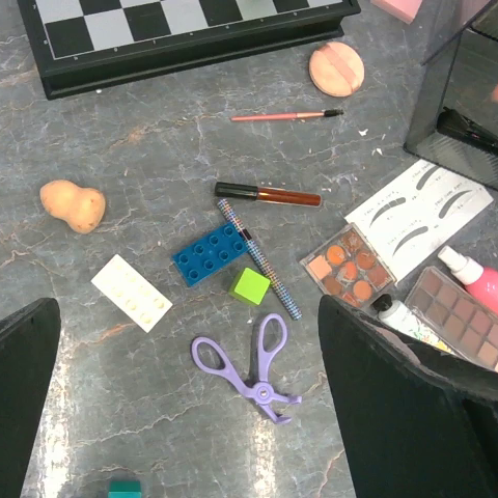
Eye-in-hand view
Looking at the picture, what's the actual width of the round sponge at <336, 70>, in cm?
5.7 centimeters

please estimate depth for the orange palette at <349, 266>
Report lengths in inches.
16.5 inches

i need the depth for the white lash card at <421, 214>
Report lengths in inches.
17.6 inches

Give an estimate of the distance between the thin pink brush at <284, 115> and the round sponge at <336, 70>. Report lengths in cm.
7.5 centimeters

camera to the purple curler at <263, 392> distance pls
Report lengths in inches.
14.8 inches

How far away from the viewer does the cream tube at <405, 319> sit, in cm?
40.0 centimeters

